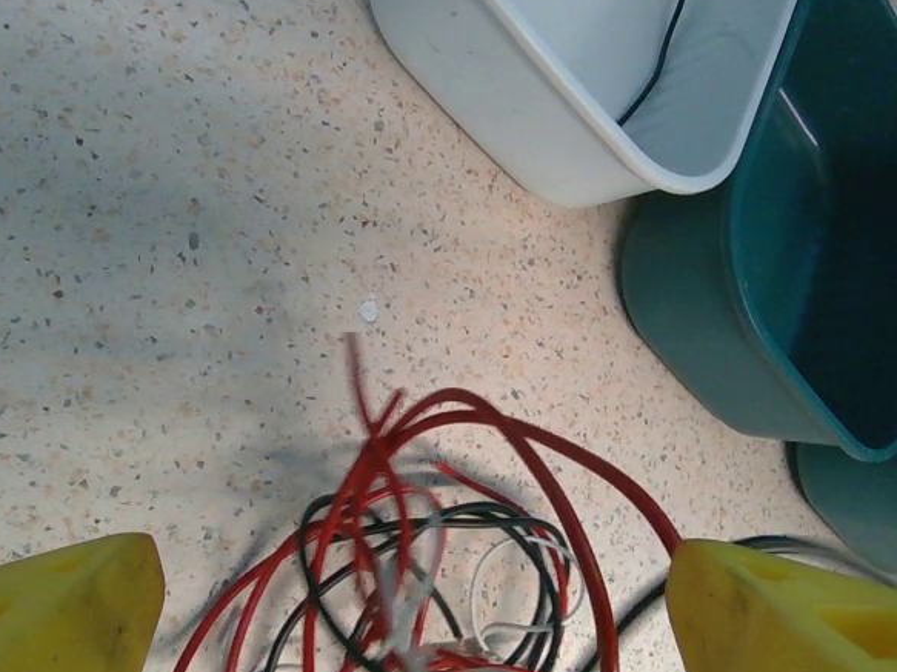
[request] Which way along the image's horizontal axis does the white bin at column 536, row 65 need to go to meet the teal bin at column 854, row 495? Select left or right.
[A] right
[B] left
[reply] A
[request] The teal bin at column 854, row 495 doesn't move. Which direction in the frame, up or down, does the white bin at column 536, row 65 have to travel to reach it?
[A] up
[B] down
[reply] B
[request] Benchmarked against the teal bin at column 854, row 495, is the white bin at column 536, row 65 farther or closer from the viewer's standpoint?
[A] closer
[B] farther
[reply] A
